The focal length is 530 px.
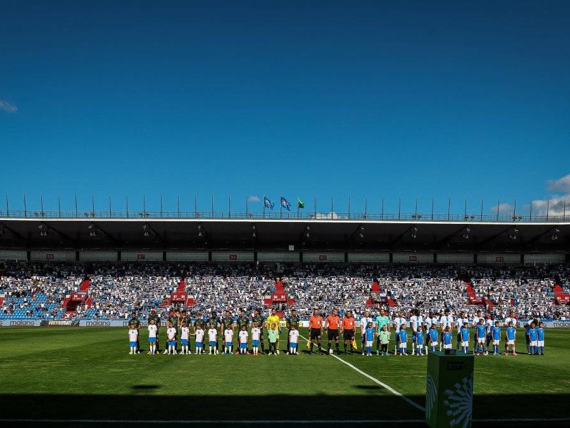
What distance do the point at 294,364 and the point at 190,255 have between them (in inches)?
1757

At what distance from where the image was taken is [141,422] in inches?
391

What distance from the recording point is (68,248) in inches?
2412

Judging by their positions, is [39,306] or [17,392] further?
[39,306]

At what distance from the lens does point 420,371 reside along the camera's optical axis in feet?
55.6

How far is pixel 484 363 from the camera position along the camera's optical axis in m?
19.5

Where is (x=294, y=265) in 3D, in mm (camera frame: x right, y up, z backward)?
(1121, -5936, -61467)

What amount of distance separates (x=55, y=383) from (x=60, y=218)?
44764 mm

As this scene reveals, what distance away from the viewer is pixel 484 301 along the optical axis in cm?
5324

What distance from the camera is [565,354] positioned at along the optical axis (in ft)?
76.3

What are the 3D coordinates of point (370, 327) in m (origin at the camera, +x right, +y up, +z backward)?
(3.43, -4.57, -21.49)

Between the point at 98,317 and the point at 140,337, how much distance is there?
21.2 m

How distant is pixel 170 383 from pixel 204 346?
9.33 meters

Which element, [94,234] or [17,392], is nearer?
[17,392]

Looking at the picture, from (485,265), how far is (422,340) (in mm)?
43581

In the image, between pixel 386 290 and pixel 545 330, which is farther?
pixel 386 290

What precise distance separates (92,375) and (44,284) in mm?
43818

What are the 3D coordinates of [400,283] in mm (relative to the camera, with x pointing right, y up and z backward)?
(12433, -7444, -57514)

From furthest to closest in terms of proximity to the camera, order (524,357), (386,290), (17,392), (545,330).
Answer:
(386,290)
(545,330)
(524,357)
(17,392)

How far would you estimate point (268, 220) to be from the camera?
56.1m

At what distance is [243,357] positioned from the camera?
20.5 metres

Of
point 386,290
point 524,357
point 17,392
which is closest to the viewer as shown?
point 17,392

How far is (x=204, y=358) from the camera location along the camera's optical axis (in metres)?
20.1
